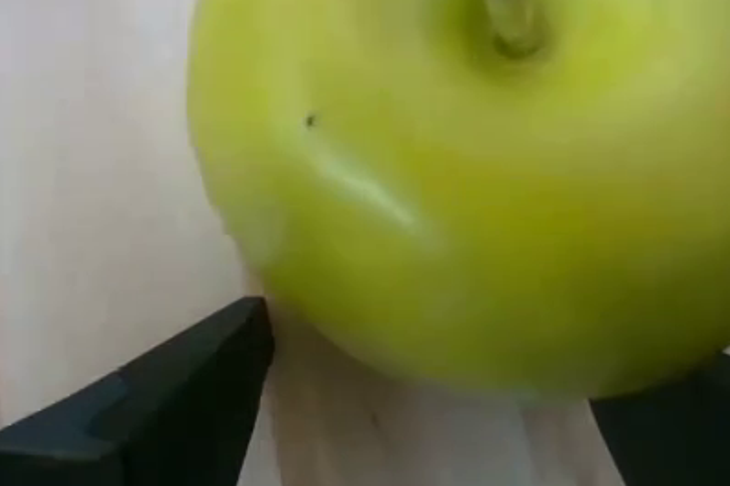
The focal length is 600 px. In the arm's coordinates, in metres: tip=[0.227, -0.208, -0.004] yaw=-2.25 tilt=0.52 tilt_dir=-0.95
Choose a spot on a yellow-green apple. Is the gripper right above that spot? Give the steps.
Yellow-green apple: pixel (521, 140)
Spot straight below the gripper: (423, 321)
Error right in the image ≈ -0.003 m
Error up in the image ≈ 0.018 m
Image right, in the arm's axes = (cos(yaw), sin(yaw)) = (cos(-2.25), sin(-2.25)) = (-0.628, -0.778)
Image up, in the arm's axes = (-sin(yaw), cos(yaw)) = (0.778, -0.628)
Move = error right * image right + error up * image up = -0.003 * (-0.628, -0.778) + 0.018 * (0.778, -0.628) = (0.016, -0.009) m
New position = tip + move = (0.227, -0.208) + (0.016, -0.009) = (0.243, -0.217) m
Distance to move = sqrt(0.016^2 + (-0.009)^2) = 0.018 m
Lined up (within 0.02 m)? 0.018 < 0.02, so yes
